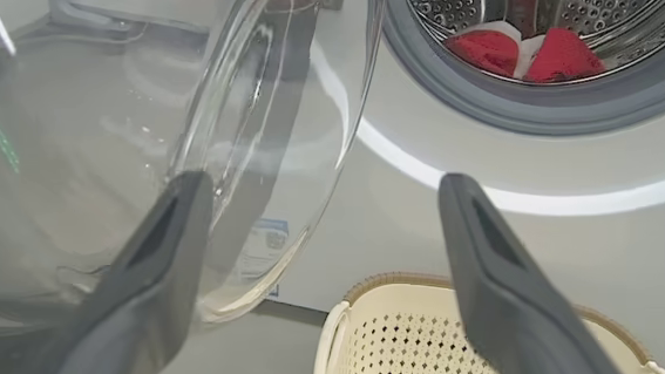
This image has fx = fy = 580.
Question: Can you tell how far the point at column 326, row 296 is from the camera in centimetres? Leave out the unit.
Answer: 63.1

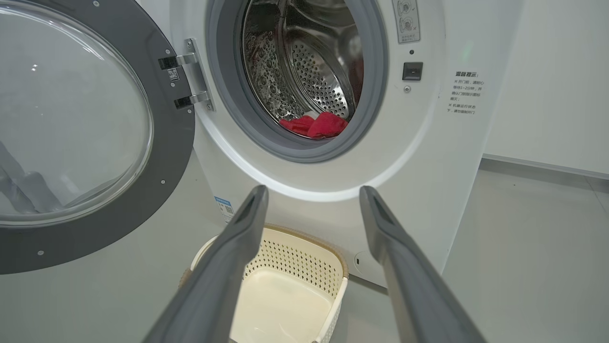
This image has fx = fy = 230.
Question: Can you tell how far the point at column 154, row 302 is from the camera in centimetres? Leave out the unit.
Answer: 53.9

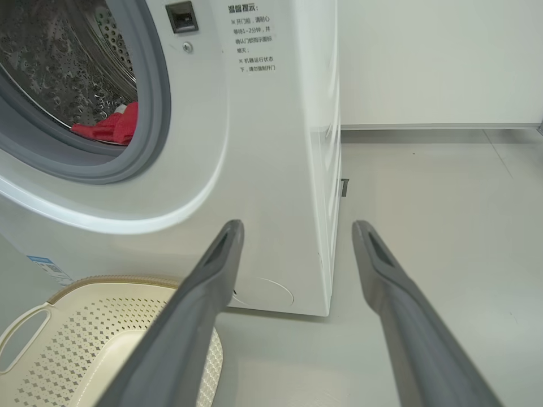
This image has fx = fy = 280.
Question: Can you tell how far the point at column 92, row 113 is from the camera in centimetres? Leave out the unit.
Answer: 57.1

